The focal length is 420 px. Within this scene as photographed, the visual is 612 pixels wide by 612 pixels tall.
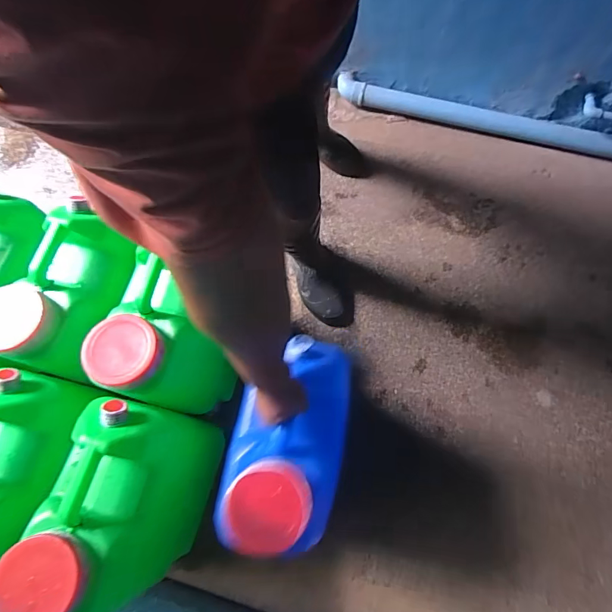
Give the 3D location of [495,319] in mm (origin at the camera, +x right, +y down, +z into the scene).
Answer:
(506, 38, 1108)

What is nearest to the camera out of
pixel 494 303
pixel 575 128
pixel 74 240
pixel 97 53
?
pixel 97 53

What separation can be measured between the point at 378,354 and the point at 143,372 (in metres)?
0.61

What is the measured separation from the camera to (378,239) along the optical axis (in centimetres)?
122.0

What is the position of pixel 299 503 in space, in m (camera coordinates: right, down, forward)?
(-0.008, 0.283, 0.600)

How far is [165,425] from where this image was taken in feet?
2.44

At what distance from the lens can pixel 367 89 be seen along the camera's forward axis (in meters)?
1.34

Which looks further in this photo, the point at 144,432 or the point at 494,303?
the point at 494,303

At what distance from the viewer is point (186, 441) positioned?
2.719ft

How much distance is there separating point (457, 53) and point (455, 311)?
71.2 cm

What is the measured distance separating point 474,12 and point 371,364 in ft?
2.98

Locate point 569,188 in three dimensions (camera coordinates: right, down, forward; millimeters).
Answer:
(792, -353, 1243)

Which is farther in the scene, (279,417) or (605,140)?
(605,140)

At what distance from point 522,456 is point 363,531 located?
423 mm

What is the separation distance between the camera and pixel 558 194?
1236 mm

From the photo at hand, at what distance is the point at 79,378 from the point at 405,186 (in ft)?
3.23

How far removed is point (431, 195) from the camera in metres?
1.24

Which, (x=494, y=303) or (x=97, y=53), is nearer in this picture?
(x=97, y=53)

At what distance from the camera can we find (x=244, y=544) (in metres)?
0.58

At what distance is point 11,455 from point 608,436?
126.7 centimetres

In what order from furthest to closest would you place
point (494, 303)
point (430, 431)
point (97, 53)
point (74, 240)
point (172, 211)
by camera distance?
point (494, 303)
point (430, 431)
point (74, 240)
point (172, 211)
point (97, 53)

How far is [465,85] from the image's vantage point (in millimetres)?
1240

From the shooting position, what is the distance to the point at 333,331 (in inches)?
44.38
